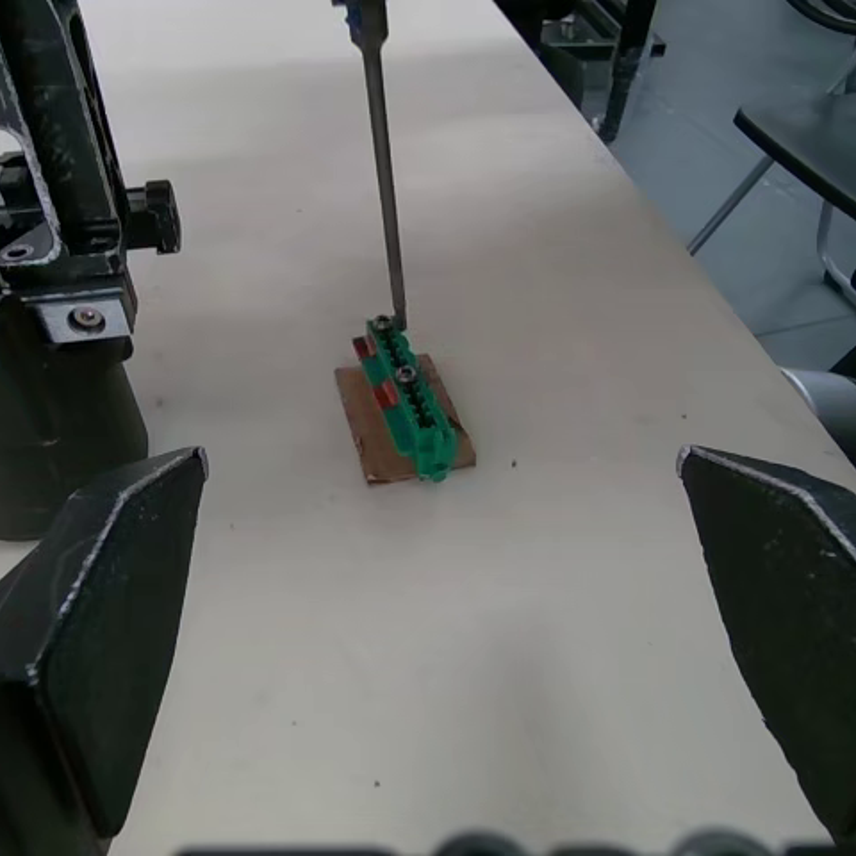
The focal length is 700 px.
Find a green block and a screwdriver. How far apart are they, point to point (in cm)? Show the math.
Green block: pixel (423, 436), depth ~ 16.1 cm
Screwdriver: pixel (368, 40), depth ~ 12.2 cm
Offset across the image ~ 7.1 cm
Depth offset = 16.1 - 12.2 = 3.9 cm
Straight-line distance = sqrt(offset across the image**2 + depth offset**2) = sqrt(7.1**2 + 3.9**2) = 8.1 cm
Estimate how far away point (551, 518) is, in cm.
16.2
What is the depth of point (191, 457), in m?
0.093
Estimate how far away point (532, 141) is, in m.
0.286
